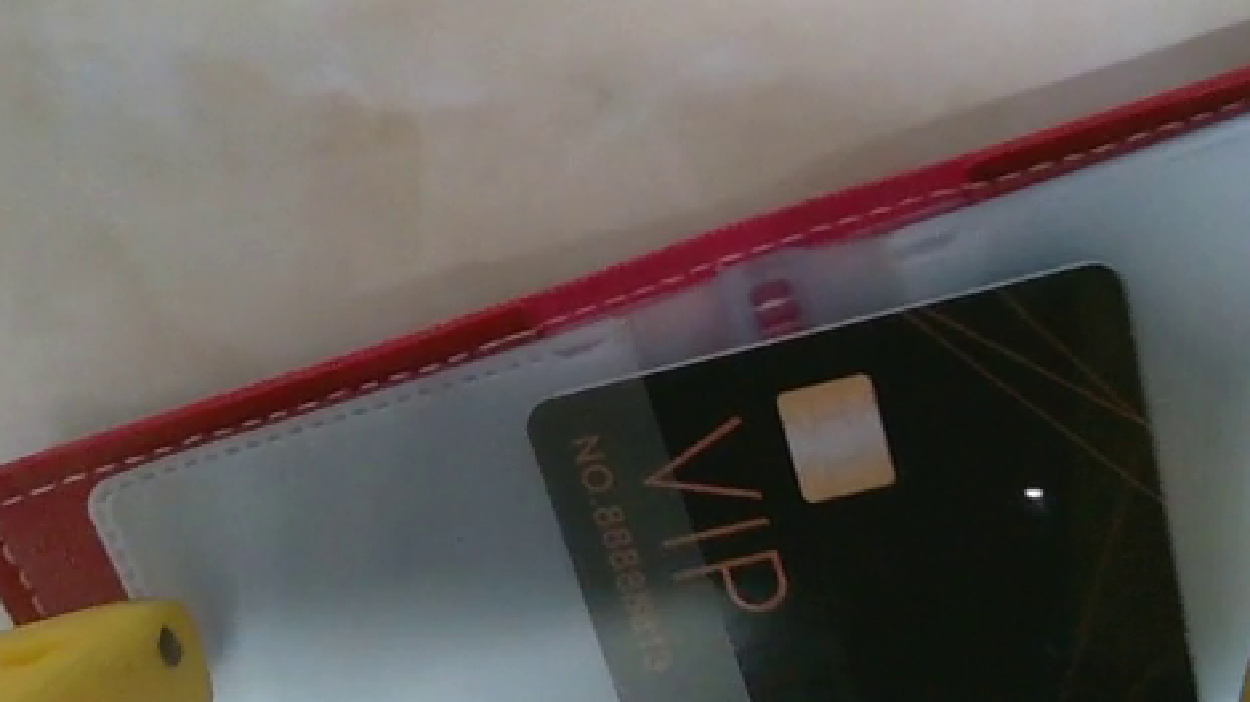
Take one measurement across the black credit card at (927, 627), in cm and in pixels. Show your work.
Physical size ~ 5.6 cm
Edges: (614, 685), (1174, 582)
Size in the image = sqrt((1174 - 614)**2 + (685 - 582)**2) = 569 px
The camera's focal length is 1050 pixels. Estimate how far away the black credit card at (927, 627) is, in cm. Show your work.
Distance from the camera = focal length * physical size / size in the image = 1050 * 5.6 / 569 = 10.3 cm
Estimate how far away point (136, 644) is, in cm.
8.4
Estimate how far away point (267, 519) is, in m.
0.102
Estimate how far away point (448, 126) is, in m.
0.099
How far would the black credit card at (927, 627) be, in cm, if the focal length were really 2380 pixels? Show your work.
Distance from the camera = focal length * physical size / size in the image = 2380 * 5.6 / 569 = 23.4 cm
